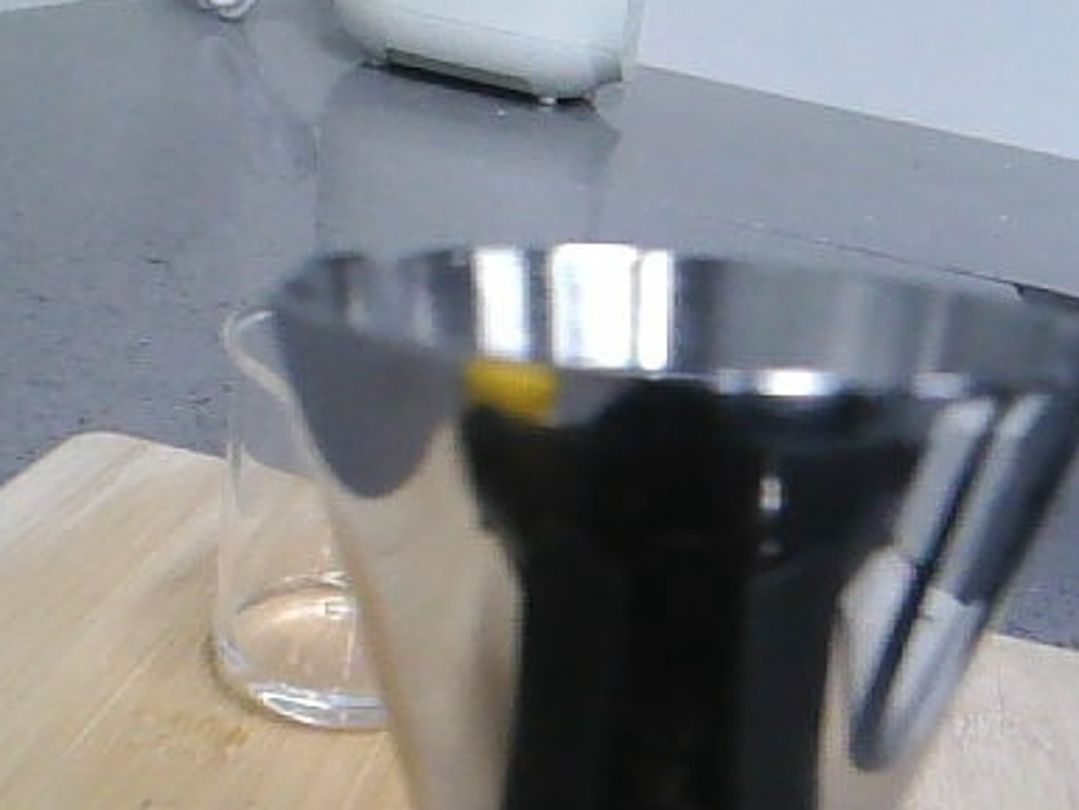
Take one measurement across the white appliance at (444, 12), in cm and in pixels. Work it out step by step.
Real size ≈ 21.0 cm
Edge pixels: (337, 12), (637, 12)
Apparent size = 637 − 337 = 300 px
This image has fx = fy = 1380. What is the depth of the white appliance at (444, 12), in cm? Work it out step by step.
Depth = focal length × real size ÷ apparent size = 1380 × 21.0 ÷ 300 = 96.6 cm
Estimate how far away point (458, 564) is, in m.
0.067
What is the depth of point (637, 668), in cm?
6.4
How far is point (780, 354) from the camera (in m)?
0.133
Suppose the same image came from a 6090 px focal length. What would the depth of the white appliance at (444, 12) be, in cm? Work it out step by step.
Depth = focal length × real size ÷ apparent size = 6090 × 21.0 ÷ 300 = 426.3 cm
